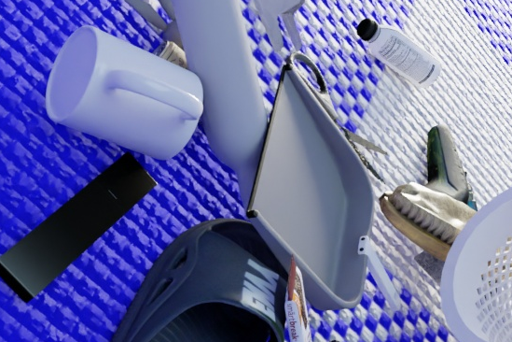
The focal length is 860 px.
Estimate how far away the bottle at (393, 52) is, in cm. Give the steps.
Opposite edges: (358, 24), (436, 79)
Actual size ≈ 11.0 cm
Apparent size = sqrt((436 - 358)^2 + (79 - 24)^2) = 95 px
Depth = focal length * actual size / apparent size = 860 * 11.0 / 95 = 99.6 cm
